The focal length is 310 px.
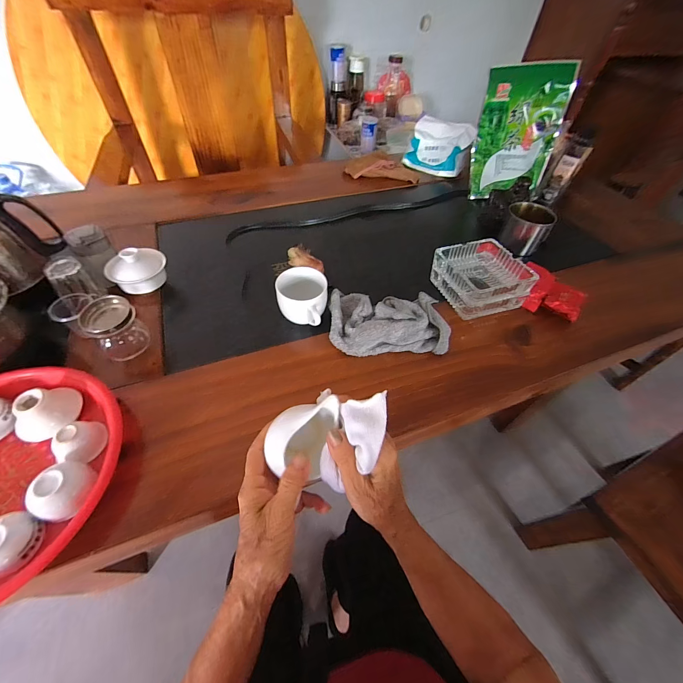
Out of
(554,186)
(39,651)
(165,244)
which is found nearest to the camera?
(165,244)

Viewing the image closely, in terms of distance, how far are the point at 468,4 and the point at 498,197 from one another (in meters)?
1.234

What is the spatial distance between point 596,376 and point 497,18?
1500mm

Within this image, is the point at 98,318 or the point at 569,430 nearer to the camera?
the point at 98,318

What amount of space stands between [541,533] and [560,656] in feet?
0.921

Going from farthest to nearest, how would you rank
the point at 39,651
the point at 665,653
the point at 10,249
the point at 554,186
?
the point at 665,653 > the point at 39,651 > the point at 554,186 > the point at 10,249

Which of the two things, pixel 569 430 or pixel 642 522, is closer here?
pixel 642 522

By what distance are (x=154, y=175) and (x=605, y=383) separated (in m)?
2.062

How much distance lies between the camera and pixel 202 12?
1002 mm

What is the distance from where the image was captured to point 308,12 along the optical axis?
142.4 centimetres

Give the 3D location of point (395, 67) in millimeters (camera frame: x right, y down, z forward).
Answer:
(235, -1206, 1365)

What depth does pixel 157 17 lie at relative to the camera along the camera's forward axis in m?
0.996

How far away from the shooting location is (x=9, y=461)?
1.145ft

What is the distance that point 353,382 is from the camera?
0.432 metres

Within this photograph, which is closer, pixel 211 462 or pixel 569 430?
pixel 211 462

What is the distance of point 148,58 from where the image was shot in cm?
117.8

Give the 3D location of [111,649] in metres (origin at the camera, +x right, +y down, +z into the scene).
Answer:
(-0.587, 0.787, 0.793)

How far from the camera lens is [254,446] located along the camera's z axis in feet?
1.022

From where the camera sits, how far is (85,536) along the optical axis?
1.029 feet

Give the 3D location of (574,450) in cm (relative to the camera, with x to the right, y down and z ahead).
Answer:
(85.9, 40.2, 114.5)

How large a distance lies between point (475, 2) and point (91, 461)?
196.4cm

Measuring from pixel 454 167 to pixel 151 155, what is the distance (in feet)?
4.315

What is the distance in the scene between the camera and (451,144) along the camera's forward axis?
0.800m
